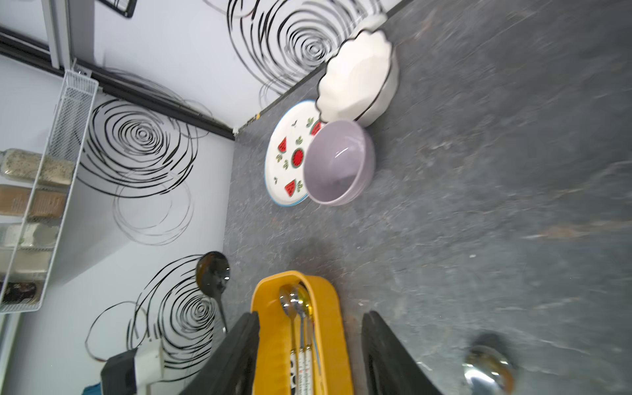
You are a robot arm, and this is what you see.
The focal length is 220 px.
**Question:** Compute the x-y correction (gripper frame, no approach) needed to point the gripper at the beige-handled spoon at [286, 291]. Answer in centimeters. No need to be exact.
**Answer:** left 4 / down 23

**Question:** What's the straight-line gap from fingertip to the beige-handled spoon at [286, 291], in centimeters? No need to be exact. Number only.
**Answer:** 33

